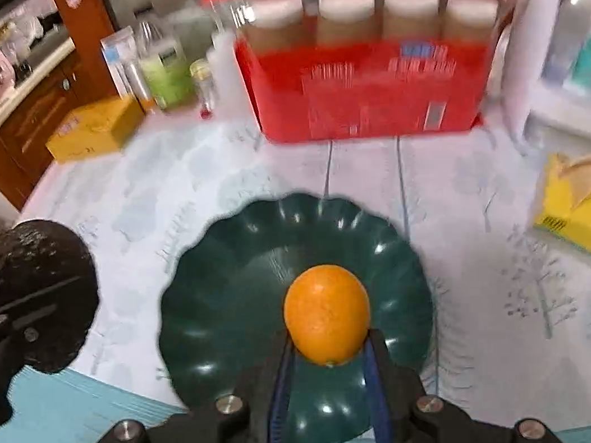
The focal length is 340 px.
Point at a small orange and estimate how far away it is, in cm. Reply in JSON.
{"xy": [327, 305], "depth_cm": 10.9}
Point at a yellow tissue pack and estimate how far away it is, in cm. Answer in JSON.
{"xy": [589, 204], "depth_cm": 26.8}
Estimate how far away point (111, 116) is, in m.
0.453
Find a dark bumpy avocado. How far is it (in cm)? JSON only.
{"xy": [37, 254], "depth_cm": 10.1}
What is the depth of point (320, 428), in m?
0.235
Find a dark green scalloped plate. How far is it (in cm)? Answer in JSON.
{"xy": [221, 305], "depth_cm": 31.0}
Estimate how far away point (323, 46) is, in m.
0.290
